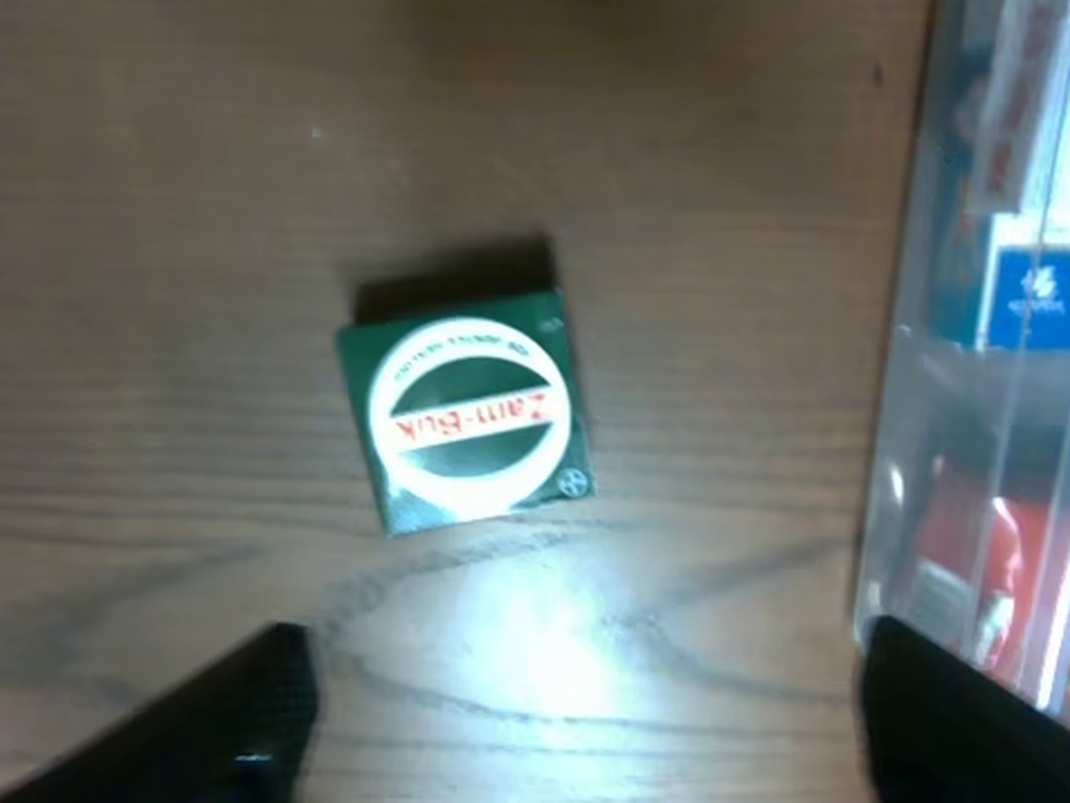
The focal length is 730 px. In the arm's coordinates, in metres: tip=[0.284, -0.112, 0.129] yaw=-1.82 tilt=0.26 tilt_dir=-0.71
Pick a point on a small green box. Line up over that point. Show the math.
Small green box: pixel (461, 383)
Spot straight below the gripper: (517, 435)
Error right in the image ≈ -0.015 m
Error up in the image ≈ 0.014 m
Image right, in the arm's axes = (cos(yaw), sin(yaw)) = (cos(-1.82), sin(-1.82)) = (-0.247, -0.969)
Image up, in the arm's axes = (-sin(yaw), cos(yaw)) = (0.969, -0.247)
Move = error right × image right + error up × image up = -0.015 × (-0.247, -0.969) + 0.014 × (0.969, -0.247) = (0.017, 0.011) m
Goal = tip + move = (0.284, -0.112) + (0.017, 0.011) = (0.301, -0.101) m
Length of the move = √(0.017² + 0.011²) = 0.02025 m
Lined up before the move (within 0.02 m)? 0.02025 ≥ 0.02, so no
